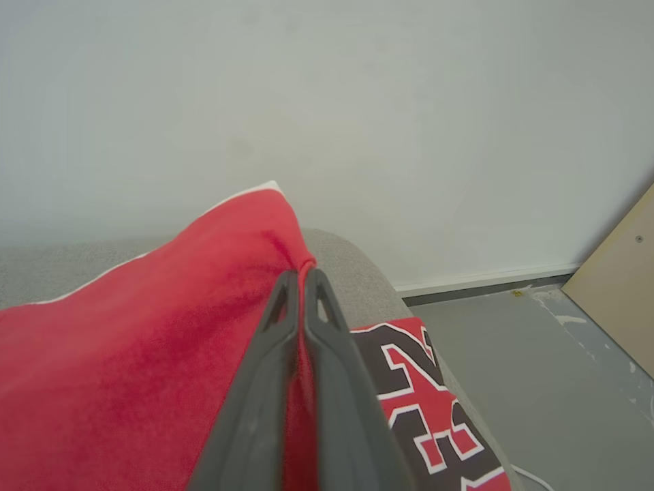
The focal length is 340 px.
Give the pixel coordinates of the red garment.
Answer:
(115, 368)

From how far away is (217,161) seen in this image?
0.410 m

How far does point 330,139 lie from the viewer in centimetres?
44.5

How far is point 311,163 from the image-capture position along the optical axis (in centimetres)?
45.8

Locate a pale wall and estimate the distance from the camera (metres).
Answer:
[286,101], 0.391 metres

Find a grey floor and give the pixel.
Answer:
[525, 355]

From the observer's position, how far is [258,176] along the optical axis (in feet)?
1.450
